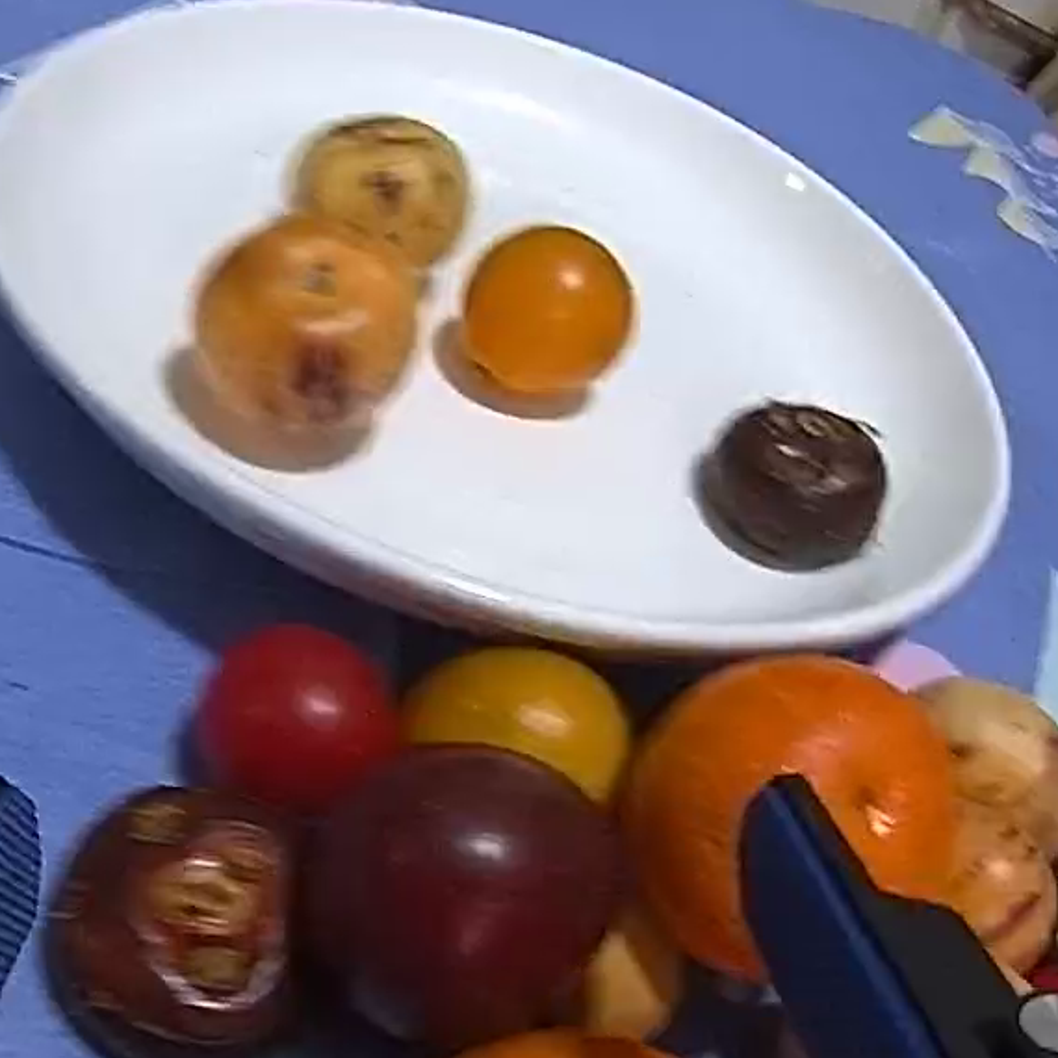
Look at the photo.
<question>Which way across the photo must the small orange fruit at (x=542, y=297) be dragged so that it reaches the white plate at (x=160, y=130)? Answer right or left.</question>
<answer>left</answer>
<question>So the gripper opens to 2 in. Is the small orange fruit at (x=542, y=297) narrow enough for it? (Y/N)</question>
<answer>Y</answer>
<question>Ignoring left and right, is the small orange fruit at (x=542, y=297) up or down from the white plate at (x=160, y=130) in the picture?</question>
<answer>down</answer>
